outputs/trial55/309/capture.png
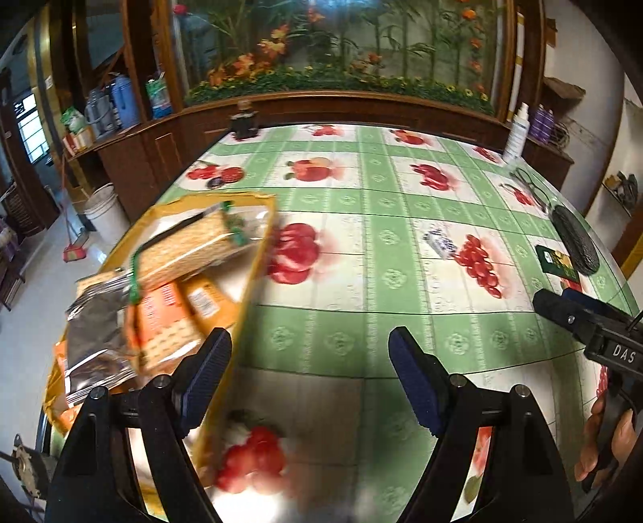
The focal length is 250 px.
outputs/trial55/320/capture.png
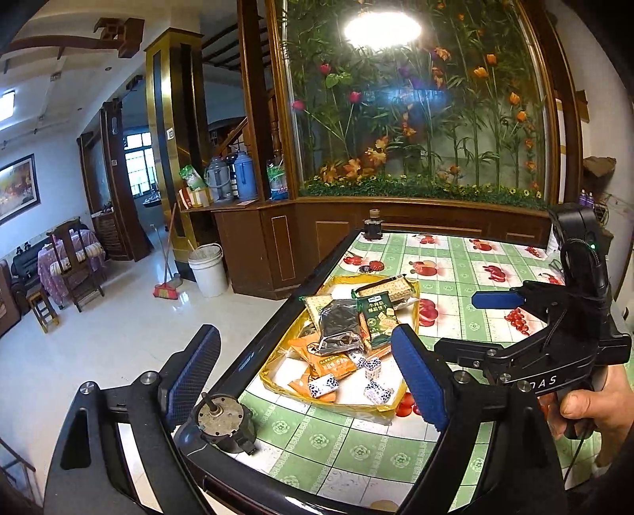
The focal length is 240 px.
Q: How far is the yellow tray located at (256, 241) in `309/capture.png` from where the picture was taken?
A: The depth is 220 mm.
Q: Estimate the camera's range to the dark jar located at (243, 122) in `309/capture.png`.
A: I'd say 483 mm.
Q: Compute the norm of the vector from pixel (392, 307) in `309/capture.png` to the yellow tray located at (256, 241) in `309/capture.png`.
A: I'd say 135 mm.
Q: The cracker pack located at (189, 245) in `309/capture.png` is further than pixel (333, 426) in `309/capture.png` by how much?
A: It's 29 mm deeper.
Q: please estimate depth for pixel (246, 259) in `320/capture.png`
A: 1791 mm from the camera.
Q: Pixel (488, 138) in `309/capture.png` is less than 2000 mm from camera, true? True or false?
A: true
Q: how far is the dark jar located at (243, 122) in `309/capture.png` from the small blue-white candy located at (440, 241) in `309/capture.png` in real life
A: The distance is about 476 mm.
